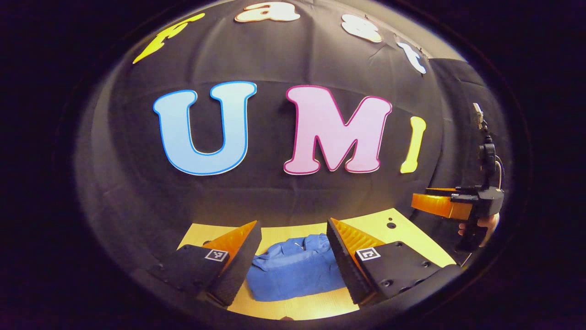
Input: Work out which of the spot at [263, 187] and the spot at [208, 112] is closer to the camera.
Output: The spot at [208, 112].
Input: Please tell me the depth of the black cloth wall located at [275, 192] as seen from the camera. Write numbers in words.
Output: Twenty-three inches.
Input: Length of the straight line joining the black cloth wall located at [275, 192] and the spot at [192, 223]? Write numbers in words.
Output: Twenty inches.
Input: Say the depth of the spot at [192, 223]. Write numbers in words.
Output: Twenty-four inches.
Input: Check which of the spot at [307, 90] and the spot at [398, 246] is farther from the camera.
Output: The spot at [307, 90].
